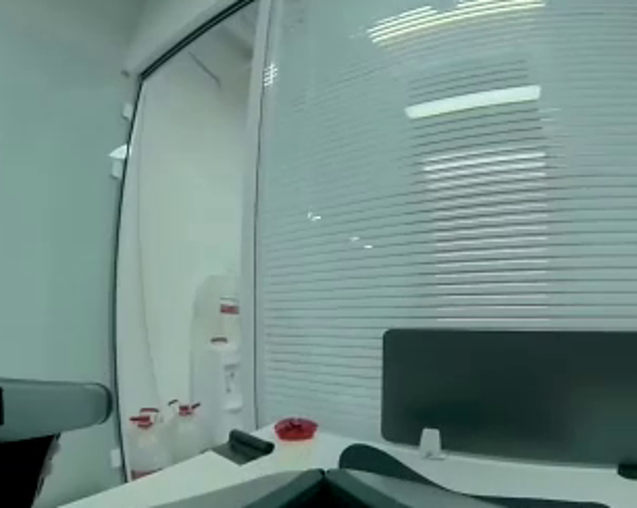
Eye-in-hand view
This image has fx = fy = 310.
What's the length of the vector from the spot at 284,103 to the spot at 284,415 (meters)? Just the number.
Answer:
0.909
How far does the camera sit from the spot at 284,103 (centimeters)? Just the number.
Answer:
95.5
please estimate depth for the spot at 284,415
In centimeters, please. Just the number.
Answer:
74.8
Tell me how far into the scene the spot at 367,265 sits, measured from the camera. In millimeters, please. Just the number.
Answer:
710
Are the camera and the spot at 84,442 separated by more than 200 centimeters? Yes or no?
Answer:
No
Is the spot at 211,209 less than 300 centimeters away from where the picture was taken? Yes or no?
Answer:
Yes
